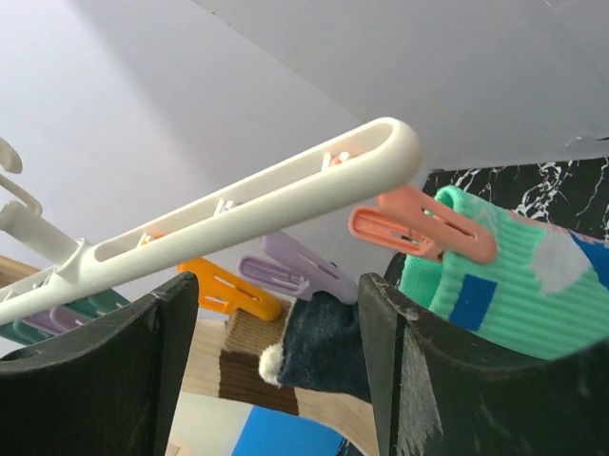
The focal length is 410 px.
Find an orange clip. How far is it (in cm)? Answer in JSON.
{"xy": [227, 294], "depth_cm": 20.9}
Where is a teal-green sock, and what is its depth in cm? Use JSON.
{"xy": [570, 290], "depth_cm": 18.4}
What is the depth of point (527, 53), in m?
0.457
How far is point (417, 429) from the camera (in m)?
0.080
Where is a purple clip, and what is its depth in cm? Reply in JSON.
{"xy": [298, 275], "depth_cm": 19.4}
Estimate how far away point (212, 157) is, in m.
0.695
